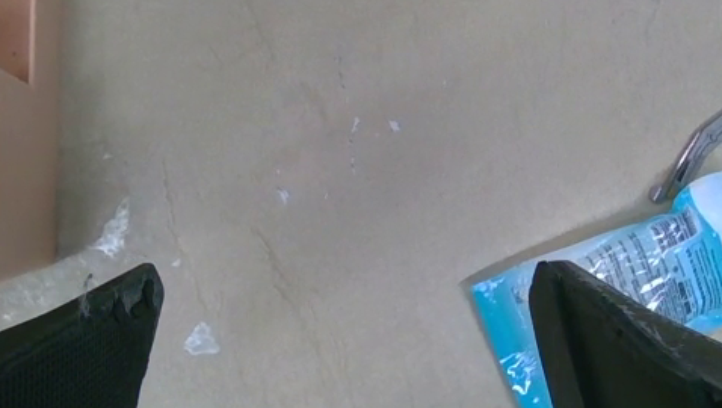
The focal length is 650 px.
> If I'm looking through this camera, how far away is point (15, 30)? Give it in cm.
about 31.1 centimetres
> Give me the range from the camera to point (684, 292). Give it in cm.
about 36.7 centimetres
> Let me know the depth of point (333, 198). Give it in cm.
about 35.1 centimetres
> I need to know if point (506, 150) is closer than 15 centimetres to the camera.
no
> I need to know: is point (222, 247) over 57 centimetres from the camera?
no
